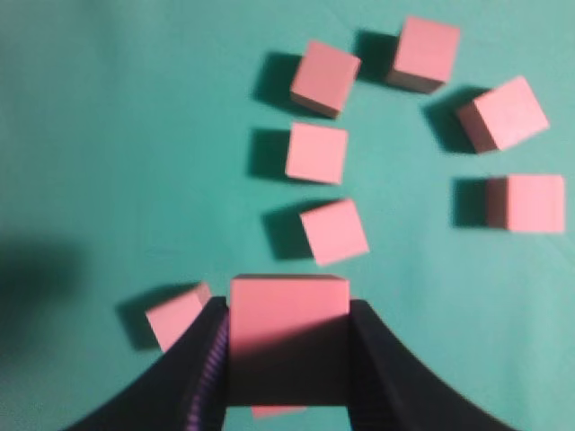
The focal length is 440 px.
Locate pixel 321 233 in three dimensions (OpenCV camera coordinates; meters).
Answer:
(0.018, 0.019, 0.245)

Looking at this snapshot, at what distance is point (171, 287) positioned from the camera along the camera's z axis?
0.904 ft

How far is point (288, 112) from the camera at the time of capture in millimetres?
275

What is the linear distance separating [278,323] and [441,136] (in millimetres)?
203

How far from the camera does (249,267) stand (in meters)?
0.274

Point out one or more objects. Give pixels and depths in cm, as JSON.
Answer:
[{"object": "cube", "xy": [287, 339], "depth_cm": 10.9}, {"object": "group", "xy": [316, 153], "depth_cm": 24.5}]

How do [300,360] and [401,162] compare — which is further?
[401,162]

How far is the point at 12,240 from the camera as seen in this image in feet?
0.918

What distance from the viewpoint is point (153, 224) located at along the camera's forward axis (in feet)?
0.904

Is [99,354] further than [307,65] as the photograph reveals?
Yes

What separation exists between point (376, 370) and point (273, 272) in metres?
0.191

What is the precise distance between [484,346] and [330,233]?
12.4cm

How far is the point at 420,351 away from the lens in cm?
27.3

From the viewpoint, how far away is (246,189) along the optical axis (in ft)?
0.901

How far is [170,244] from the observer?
0.904 ft

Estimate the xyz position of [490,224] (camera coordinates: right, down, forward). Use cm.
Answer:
(12.2, 1.5, 26.8)

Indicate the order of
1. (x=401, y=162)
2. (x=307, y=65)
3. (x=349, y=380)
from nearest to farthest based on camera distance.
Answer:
1. (x=349, y=380)
2. (x=307, y=65)
3. (x=401, y=162)

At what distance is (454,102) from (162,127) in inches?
7.15
